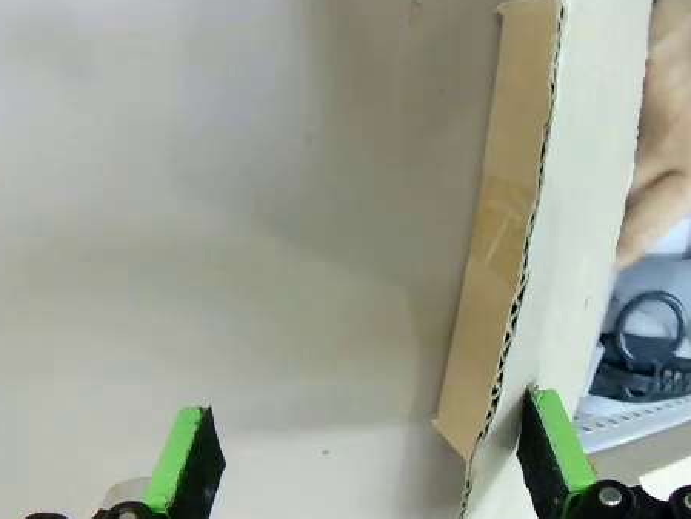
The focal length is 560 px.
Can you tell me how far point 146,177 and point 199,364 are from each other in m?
0.099

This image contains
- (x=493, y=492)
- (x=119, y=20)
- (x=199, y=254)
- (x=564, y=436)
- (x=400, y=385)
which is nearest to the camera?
(x=564, y=436)

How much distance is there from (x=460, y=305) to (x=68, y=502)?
25.6 centimetres

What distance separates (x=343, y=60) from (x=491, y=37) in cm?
8.7

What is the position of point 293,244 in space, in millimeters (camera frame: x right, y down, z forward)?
(-26, -8, 276)

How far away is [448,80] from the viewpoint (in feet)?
0.919

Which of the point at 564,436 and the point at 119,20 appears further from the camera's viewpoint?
the point at 119,20

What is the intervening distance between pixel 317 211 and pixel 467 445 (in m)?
0.158

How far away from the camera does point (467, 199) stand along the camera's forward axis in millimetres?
304

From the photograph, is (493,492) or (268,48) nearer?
(493,492)

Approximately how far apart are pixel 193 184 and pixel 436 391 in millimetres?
192

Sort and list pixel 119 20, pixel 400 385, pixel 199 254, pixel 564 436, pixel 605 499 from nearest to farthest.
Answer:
pixel 605 499 < pixel 564 436 < pixel 119 20 < pixel 199 254 < pixel 400 385

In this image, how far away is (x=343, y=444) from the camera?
0.324 meters

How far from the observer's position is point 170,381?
274 mm

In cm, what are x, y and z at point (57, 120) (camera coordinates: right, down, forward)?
(-12.8, -6.1, 22.0)

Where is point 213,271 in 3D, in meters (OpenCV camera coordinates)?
(-0.064, 0.006, 0.266)

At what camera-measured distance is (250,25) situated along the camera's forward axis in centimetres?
23.8

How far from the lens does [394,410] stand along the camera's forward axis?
0.329m

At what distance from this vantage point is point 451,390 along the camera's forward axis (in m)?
0.325

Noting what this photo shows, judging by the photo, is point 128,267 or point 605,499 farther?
point 128,267

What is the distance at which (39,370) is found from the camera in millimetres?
248

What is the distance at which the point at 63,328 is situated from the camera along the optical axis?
0.247m

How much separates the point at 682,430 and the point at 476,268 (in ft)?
0.657
